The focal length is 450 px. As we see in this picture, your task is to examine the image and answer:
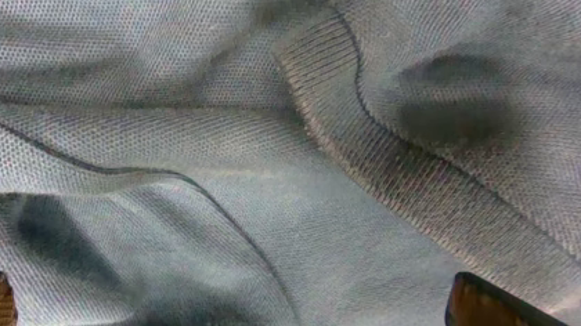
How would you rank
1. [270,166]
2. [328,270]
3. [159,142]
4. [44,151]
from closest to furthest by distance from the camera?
[44,151] → [159,142] → [270,166] → [328,270]

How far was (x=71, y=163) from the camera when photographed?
0.351 ft

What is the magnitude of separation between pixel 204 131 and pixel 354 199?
0.058 meters

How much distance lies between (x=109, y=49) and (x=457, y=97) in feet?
0.322

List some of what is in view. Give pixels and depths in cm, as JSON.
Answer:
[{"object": "ribbed hem", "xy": [386, 165], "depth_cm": 12.3}]

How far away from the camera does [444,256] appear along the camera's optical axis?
0.178 meters

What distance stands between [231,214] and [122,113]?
2.07 inches

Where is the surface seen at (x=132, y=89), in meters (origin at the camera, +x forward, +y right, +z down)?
(0.127, -0.047, -0.022)

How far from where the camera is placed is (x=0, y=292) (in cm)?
8.5

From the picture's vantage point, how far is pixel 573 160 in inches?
4.78

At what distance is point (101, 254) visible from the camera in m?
0.147

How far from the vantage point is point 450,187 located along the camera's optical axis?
11.9 centimetres

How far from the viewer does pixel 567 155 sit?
0.399 ft

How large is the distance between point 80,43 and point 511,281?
12.9 centimetres

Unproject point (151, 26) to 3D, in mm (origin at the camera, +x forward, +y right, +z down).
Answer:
(120, -39, -38)

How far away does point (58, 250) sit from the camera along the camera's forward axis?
0.132 meters

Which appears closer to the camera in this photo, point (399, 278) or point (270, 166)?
point (270, 166)

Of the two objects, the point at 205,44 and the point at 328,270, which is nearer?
the point at 205,44
